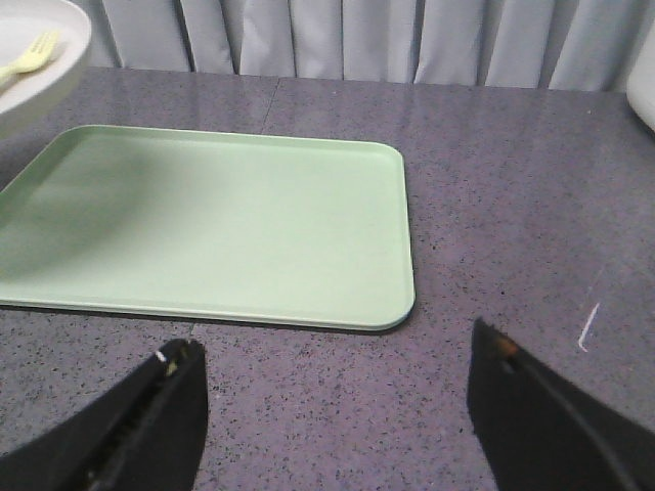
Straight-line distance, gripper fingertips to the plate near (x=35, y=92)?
roughly 0.32 m
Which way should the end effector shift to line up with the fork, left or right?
Left, I think.
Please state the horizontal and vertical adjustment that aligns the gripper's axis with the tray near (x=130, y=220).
Move 0.18 m to the left and 0.08 m down.
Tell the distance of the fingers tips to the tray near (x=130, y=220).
Looks like 0.39 m.
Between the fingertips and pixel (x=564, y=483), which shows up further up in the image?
In the image, the fingertips appear further up.
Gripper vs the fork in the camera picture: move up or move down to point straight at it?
That's a move up.
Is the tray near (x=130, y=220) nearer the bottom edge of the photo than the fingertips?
No.
